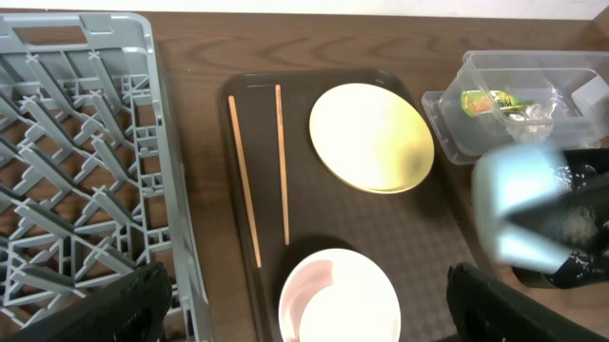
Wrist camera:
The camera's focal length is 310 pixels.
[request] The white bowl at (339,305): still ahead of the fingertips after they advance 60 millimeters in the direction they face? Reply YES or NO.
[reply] YES
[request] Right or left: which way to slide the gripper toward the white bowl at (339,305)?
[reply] Right
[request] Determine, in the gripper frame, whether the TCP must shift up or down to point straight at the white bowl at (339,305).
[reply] Down
